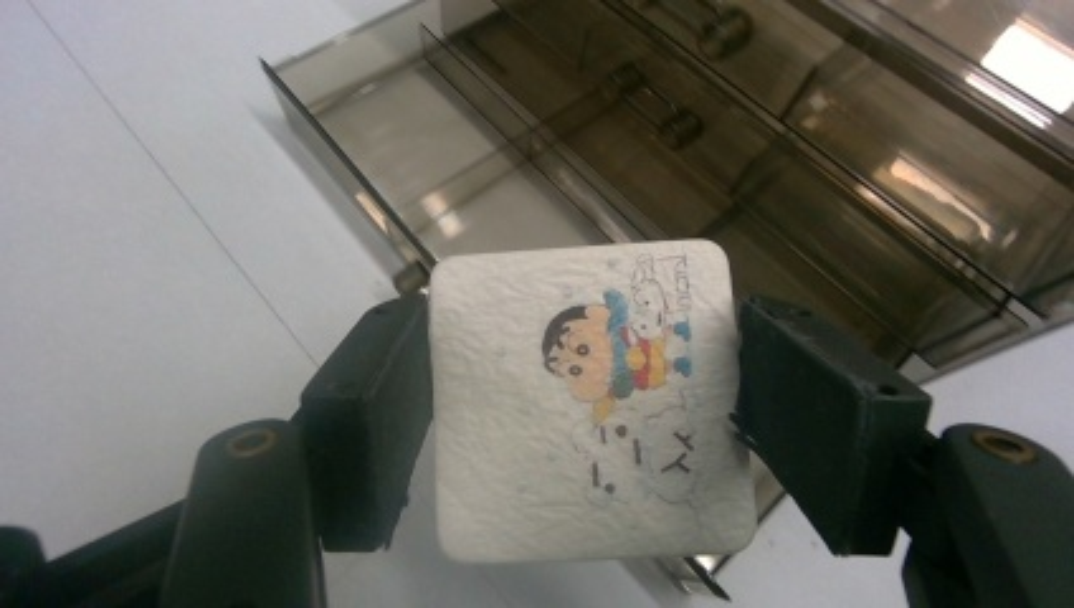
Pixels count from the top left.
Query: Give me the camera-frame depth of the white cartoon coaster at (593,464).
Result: around 8.4 centimeters
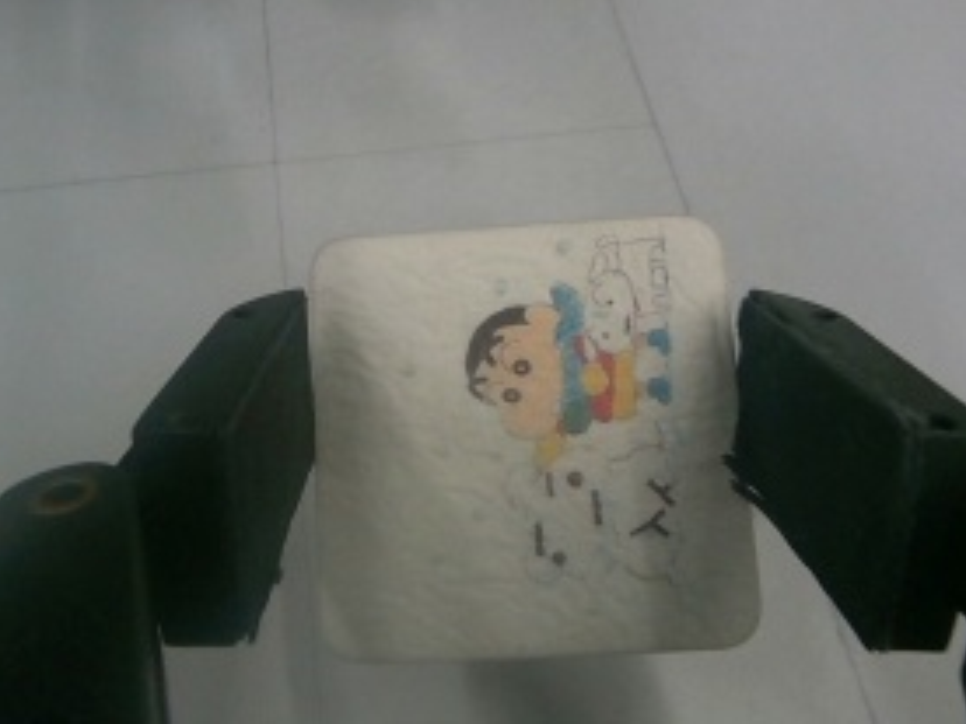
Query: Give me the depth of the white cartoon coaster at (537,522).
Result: around 8.3 centimeters
